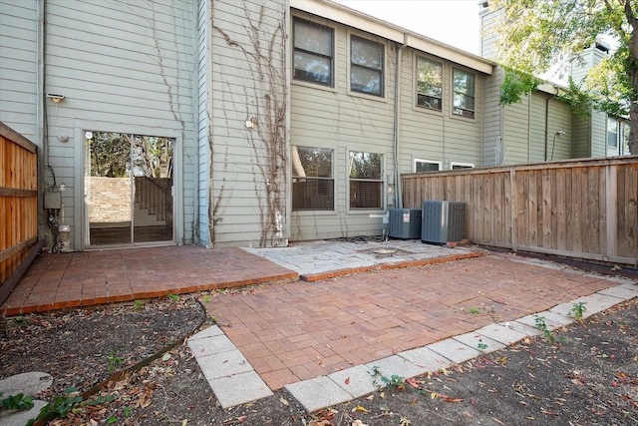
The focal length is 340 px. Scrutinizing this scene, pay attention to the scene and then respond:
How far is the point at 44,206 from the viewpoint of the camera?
5270 millimetres

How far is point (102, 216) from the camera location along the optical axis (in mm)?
5828

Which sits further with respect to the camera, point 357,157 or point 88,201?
point 357,157

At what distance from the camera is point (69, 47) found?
5.53 meters

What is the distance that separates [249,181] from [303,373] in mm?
4719

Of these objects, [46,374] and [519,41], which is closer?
[46,374]

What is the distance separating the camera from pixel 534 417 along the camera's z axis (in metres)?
1.78

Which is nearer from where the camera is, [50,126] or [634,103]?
[50,126]

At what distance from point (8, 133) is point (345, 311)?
3.87 metres

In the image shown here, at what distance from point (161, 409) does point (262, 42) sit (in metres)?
6.44

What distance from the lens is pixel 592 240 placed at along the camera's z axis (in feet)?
17.8

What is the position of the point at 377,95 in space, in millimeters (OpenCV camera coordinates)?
(1485, -2995, 8688)

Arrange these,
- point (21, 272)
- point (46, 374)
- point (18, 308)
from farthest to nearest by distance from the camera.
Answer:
point (21, 272)
point (18, 308)
point (46, 374)

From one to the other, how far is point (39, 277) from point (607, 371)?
17.4ft

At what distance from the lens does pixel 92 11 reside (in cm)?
571

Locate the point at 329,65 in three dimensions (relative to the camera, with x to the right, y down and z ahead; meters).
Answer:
(0.24, -3.42, 7.92)

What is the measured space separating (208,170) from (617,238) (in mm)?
6592

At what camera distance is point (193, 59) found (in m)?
6.51

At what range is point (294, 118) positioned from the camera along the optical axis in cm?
739

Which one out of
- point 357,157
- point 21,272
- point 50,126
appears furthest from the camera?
point 357,157

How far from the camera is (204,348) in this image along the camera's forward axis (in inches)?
96.3

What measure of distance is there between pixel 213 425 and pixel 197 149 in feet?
18.7

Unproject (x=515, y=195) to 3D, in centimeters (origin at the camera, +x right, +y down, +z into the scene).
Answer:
(374, -34, 648)
